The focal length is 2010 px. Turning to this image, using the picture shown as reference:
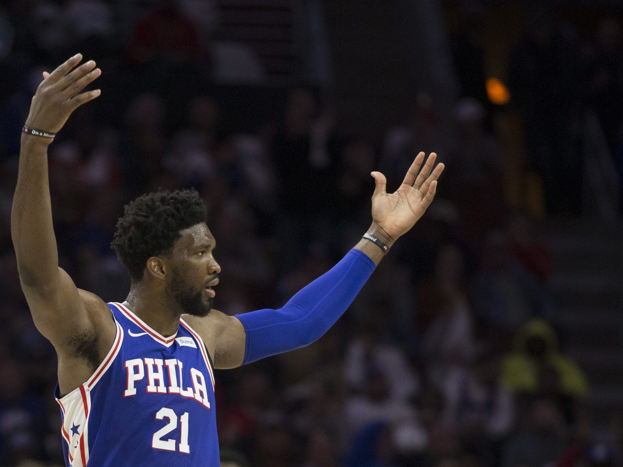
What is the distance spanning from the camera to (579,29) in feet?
106

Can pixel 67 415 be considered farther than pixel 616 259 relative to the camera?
No

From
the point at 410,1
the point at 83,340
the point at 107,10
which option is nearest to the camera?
the point at 83,340

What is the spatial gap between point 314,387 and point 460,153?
5.86m

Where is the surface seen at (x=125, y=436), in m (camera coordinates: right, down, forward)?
(-0.62, 0.68, 6.71)

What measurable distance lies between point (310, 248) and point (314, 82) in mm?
5356

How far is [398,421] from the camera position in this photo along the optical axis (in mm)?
17391

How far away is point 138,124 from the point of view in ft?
66.4

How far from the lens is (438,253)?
794 inches

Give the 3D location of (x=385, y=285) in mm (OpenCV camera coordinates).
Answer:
(721, 506, 19578)

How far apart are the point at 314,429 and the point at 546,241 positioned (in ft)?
28.3

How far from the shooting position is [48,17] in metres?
21.9

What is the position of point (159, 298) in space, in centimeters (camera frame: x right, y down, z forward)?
(-54, 23, 720)

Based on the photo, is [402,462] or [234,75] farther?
[234,75]

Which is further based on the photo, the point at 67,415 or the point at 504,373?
the point at 504,373

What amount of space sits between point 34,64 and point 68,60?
1586 cm

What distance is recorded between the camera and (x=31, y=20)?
2192 centimetres

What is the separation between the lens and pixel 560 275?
24.4 meters

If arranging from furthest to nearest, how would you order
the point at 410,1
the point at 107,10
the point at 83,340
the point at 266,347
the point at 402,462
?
the point at 410,1 > the point at 107,10 > the point at 402,462 > the point at 266,347 > the point at 83,340

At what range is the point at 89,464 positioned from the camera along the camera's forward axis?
6.76m

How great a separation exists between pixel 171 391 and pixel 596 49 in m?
20.2

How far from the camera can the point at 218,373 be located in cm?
1753

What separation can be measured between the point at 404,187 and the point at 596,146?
16.7 m
